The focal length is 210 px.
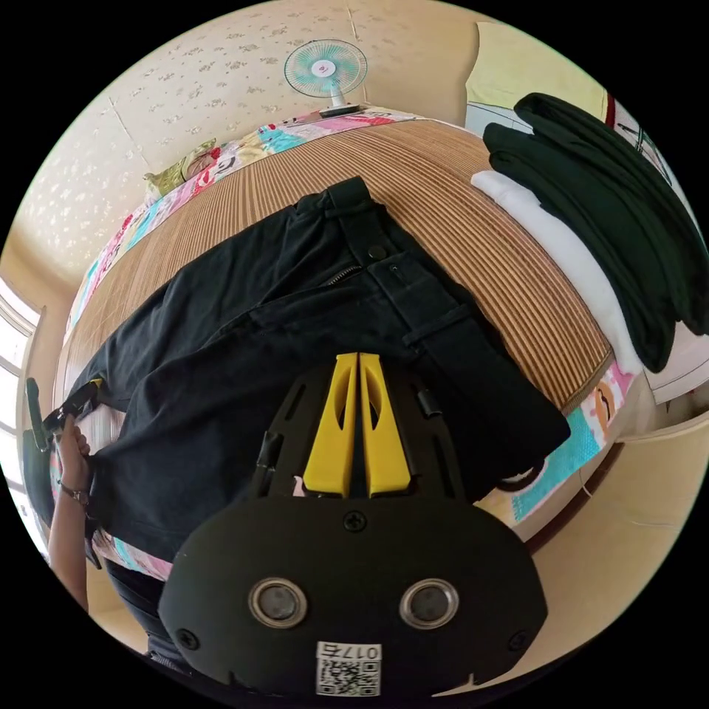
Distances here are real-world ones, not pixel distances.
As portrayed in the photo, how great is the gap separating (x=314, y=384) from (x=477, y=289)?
16.6 centimetres

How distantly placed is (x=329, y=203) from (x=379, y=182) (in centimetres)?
12.8

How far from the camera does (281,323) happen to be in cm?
16.8

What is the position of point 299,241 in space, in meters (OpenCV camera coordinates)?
(-0.055, -0.124, 0.187)

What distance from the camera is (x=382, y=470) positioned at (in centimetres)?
6.3

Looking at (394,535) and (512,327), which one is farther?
(512,327)

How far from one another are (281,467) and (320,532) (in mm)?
27

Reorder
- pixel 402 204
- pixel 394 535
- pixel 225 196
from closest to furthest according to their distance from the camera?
pixel 394 535, pixel 402 204, pixel 225 196

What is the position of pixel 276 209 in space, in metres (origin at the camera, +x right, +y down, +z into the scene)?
(-0.116, -0.232, 0.250)

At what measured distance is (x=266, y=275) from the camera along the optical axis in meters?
0.19

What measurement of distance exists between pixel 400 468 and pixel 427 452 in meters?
0.01

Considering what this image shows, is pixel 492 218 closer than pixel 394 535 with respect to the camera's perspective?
No

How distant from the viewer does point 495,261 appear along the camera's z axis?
168mm

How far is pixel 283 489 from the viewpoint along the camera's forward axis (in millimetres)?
56

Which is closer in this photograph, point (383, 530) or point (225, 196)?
point (383, 530)

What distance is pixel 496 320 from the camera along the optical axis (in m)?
0.15

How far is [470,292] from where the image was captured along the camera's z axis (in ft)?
0.53

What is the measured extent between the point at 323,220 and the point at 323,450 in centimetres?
21.9

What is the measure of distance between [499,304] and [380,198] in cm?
20.4

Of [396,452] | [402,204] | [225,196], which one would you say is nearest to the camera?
[396,452]

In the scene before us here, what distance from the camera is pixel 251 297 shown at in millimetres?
186

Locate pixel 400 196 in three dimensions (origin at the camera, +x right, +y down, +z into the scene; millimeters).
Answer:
(63, -221, 219)

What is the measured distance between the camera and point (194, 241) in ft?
0.88
